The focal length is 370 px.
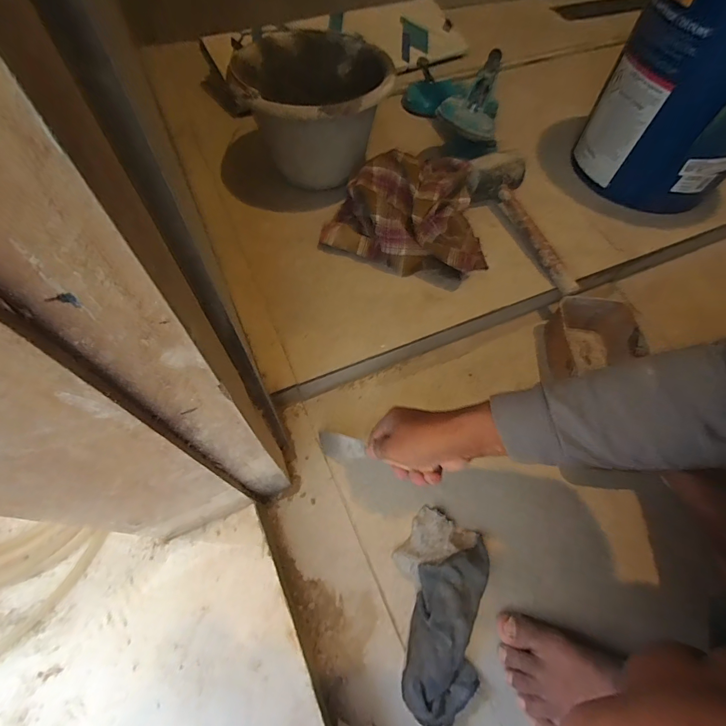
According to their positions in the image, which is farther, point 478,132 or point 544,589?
point 478,132

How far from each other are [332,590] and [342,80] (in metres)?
0.808

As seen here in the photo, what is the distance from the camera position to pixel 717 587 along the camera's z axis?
43.9 cm

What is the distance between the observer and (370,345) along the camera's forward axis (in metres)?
0.524

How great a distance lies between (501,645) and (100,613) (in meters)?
0.421

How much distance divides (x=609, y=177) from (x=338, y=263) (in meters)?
0.534

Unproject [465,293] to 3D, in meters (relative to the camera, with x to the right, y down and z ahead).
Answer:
(0.162, -0.109, 0.583)

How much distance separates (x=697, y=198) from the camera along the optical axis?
660 mm

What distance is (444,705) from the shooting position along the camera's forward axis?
1.247 ft

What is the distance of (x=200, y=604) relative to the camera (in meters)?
0.372

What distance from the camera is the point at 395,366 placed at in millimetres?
568

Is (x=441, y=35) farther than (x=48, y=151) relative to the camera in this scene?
Yes

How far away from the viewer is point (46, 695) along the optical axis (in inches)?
13.16

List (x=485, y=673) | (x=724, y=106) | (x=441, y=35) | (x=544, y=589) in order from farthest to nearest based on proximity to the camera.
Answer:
(x=441, y=35), (x=724, y=106), (x=544, y=589), (x=485, y=673)

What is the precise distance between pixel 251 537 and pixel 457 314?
0.410m

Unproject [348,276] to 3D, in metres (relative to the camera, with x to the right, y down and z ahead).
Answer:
(-0.022, -0.136, 0.582)

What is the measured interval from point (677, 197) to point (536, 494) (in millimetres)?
591

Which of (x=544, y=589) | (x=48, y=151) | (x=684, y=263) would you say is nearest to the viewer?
(x=48, y=151)

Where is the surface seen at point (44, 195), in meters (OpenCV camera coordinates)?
(-0.081, -0.043, 0.094)

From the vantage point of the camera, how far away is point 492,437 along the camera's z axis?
331 millimetres

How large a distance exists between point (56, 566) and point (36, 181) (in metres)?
0.454

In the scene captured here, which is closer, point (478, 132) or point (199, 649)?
point (199, 649)

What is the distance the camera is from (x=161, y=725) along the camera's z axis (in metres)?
0.324
